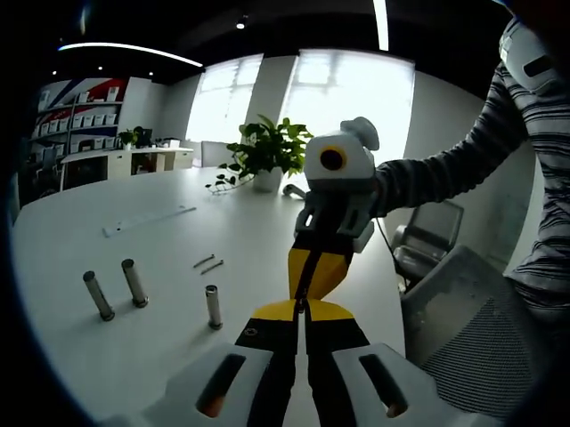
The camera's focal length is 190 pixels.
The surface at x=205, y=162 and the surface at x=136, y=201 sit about 116.7 cm from each other.
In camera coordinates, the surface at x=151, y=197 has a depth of 50.5 cm.
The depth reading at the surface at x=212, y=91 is 305.0 cm.
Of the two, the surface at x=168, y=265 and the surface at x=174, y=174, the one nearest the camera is the surface at x=168, y=265.
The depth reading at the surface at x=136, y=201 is 43.9 cm.
